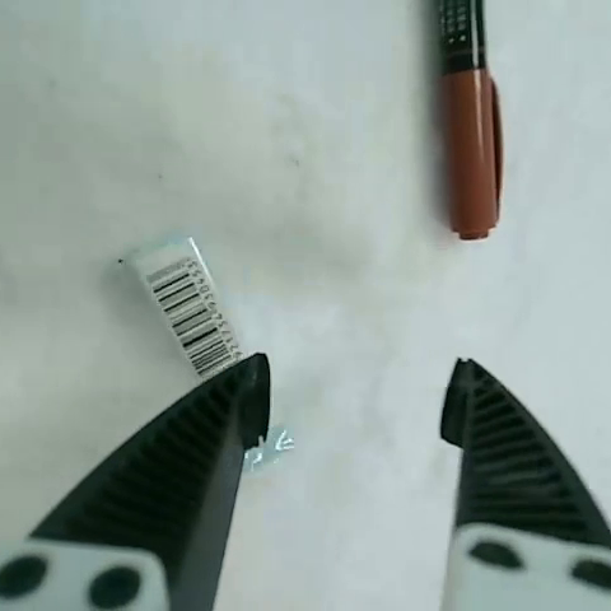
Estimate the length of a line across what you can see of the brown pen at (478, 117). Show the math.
Physical span ≈ 1.8 cm
Edges: (441, 121), (501, 116)
Span in pixels = sqrt((501 - 441)^2 + (121 - 116)^2) = 60 px
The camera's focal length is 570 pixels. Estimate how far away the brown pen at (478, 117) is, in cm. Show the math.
Distance from the camera = focal length * physical span / span in pixels = 570 * 1.8 / 60 = 17.1 cm
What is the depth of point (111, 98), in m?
0.145
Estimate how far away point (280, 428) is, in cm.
17.1
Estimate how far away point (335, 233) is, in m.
0.165
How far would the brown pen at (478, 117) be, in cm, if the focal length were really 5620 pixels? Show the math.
Distance from the camera = focal length * physical span / span in pixels = 5620 * 1.8 / 60 = 168.6 cm
